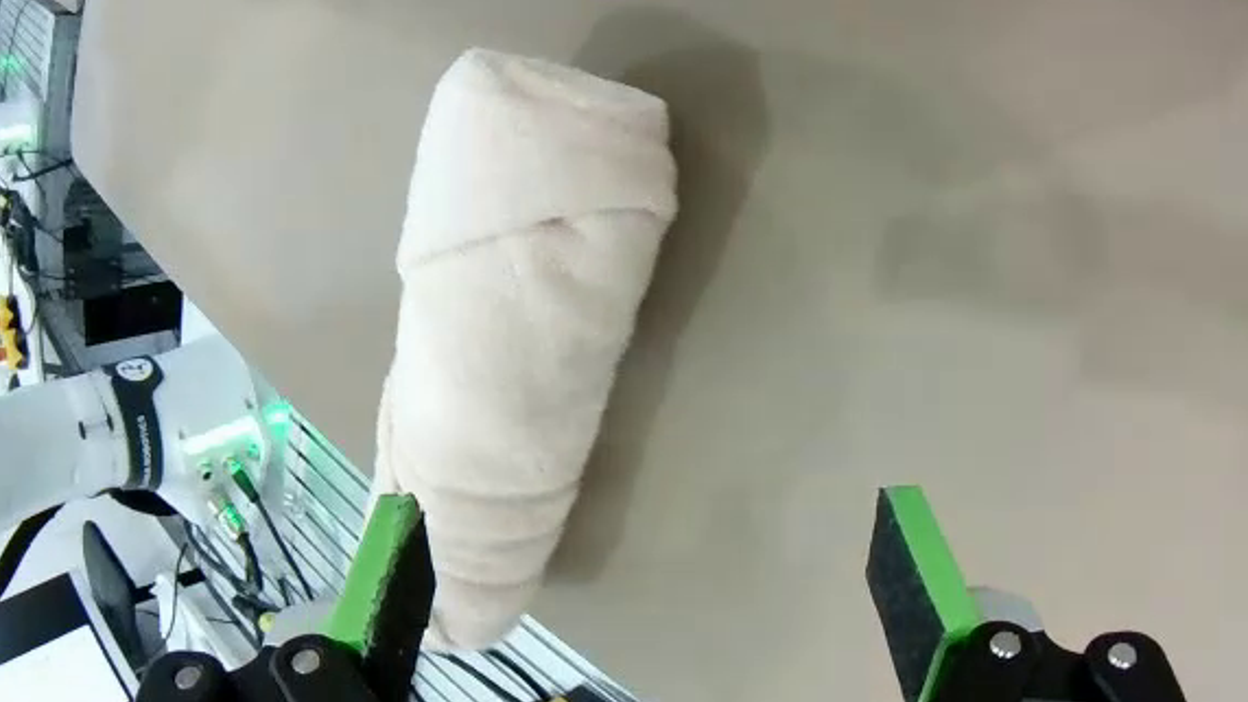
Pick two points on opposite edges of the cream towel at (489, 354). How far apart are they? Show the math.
Physical size ≈ 7.0 cm
Edges: (397, 329), (610, 387)
Size in pixels = √((610 - 397)² + (387 - 329)²) = 221 px
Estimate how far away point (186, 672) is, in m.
0.084
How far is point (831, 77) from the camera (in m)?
0.226
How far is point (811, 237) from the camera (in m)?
0.237
